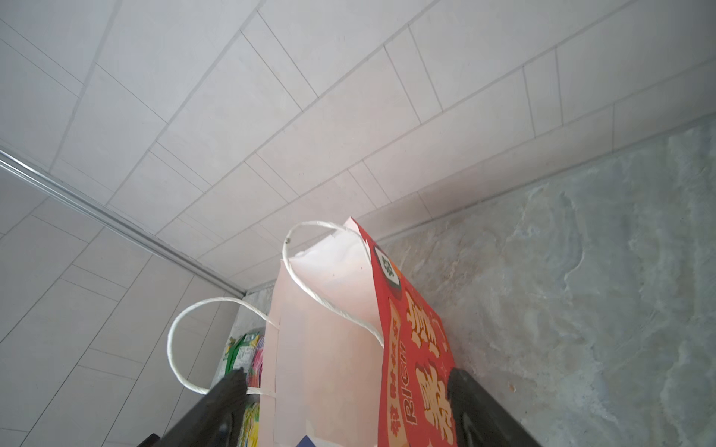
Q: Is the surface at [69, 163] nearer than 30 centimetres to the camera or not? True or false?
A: False.
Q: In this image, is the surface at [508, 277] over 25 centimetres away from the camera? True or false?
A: True.
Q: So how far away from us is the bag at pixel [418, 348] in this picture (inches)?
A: ~10.2 inches.
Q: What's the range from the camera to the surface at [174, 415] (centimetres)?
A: ~71.6 centimetres.
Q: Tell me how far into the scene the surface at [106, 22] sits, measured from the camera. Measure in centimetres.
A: ~37.9 centimetres.
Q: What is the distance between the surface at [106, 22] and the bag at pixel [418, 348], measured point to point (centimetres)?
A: ~61.2 centimetres.
